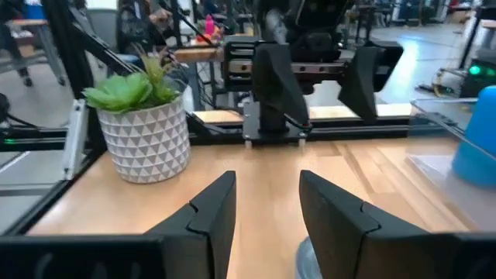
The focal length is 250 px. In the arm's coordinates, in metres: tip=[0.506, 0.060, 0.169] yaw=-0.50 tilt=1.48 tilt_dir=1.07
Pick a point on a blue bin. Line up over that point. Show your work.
Blue bin: pixel (474, 165)
Spot straight below the gripper: below the image
Offset right in the image ~ 0.257 m
Offset up in the image ~ 0.164 m
Image right, in the arm's axes = (cos(yaw), sin(yaw)) = (cos(-0.50), sin(-0.50)) = (0.878, -0.479)
Image up, in the arm's axes = (-sin(yaw), cos(yaw)) = (0.479, 0.878)
Move = offset right * image right + offset up * image up = 0.257 * (0.878, -0.479) + 0.164 * (0.479, 0.878) = (0.304, 0.021) m
Target = tip + move = (0.506, 0.060) + (0.304, 0.021) = (0.810, 0.081) m
Length of the move = sqrt(0.304**2 + 0.021**2) = 0.305 m
Lined up before the move (within 0.02 m)? 0.305 >= 0.02, so no
